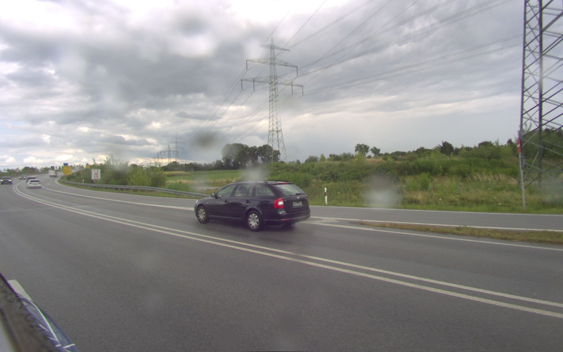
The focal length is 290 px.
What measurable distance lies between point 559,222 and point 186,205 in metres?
17.1

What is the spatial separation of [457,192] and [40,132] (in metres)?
23.5

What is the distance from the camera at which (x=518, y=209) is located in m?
14.0

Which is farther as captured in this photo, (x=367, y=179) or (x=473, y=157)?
(x=473, y=157)

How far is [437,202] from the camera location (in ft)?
57.6

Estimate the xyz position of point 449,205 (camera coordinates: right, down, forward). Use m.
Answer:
(8.42, 1.46, 14.28)

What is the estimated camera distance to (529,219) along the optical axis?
34.5ft

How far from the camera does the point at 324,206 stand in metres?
6.95

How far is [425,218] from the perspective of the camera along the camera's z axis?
11245 millimetres

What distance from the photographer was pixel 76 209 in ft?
52.4

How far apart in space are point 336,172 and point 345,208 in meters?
40.3

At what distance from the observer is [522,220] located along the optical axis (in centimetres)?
1055

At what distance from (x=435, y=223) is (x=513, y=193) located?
1247 centimetres

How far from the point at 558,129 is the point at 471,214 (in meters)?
15.0

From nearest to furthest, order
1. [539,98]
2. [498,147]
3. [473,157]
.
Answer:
[539,98], [473,157], [498,147]

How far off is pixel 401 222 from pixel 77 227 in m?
11.0

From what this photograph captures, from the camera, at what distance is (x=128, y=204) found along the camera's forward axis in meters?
19.4

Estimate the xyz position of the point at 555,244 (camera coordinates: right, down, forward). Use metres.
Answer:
(6.16, 1.49, 6.47)

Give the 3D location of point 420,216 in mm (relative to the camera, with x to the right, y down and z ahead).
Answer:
(5845, 1628, 11928)

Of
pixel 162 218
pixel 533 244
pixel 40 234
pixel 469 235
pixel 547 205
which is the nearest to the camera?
pixel 533 244

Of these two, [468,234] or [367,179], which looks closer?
[468,234]

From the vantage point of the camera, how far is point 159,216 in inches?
488

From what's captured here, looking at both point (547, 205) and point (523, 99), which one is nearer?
point (547, 205)
